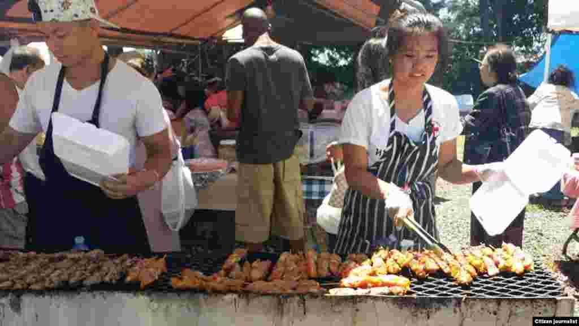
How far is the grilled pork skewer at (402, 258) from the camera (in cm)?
243.8
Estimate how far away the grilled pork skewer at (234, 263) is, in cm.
252.3
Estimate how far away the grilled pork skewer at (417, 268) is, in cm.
233.6
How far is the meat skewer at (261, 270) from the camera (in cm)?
239.8
